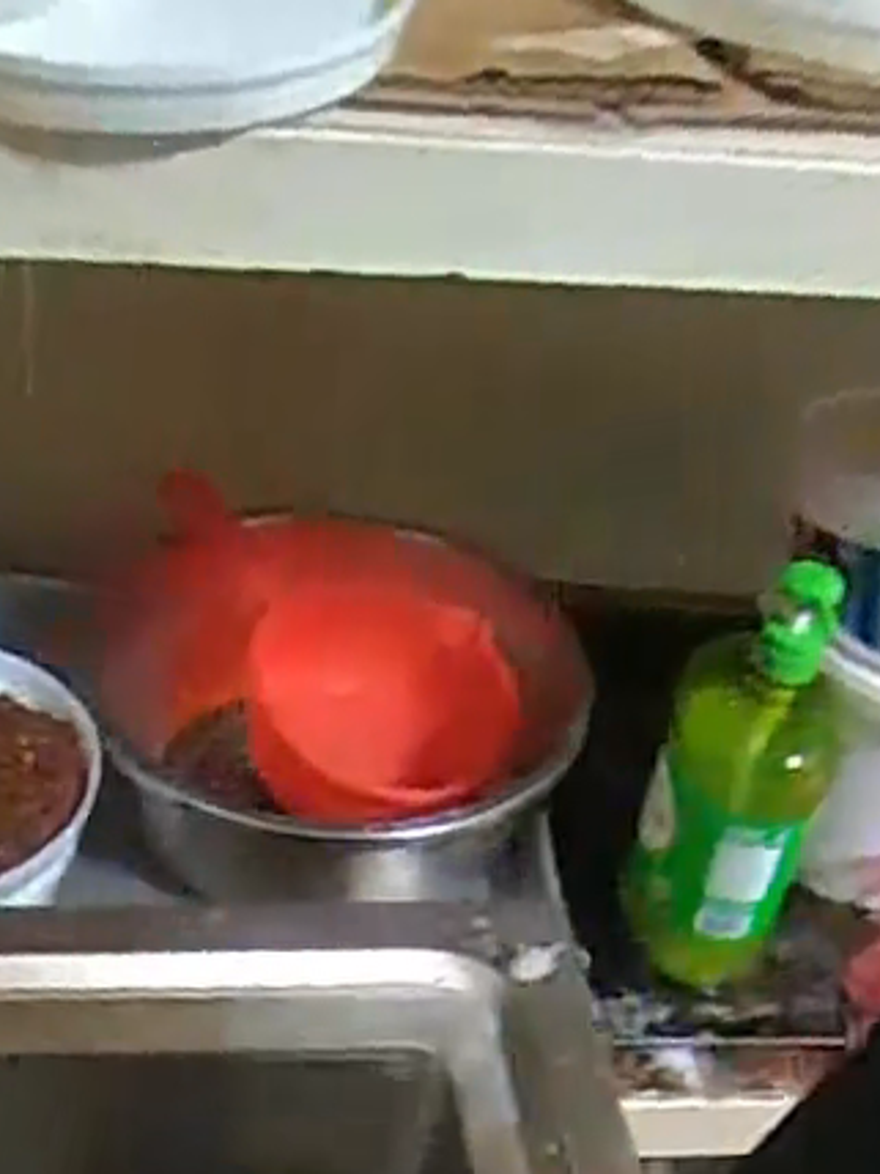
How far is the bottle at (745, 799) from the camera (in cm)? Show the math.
Edge pixels: (806, 559), (681, 984)
True span: about 25.6 cm
Span in pixels = sqrt((806 - 681)^2 + (984 - 559)^2) = 443 px
Focal length: about 1540 px
Distance = focal length * true span / span in pixels = 1540 * 25.6 / 443 = 89.0 cm
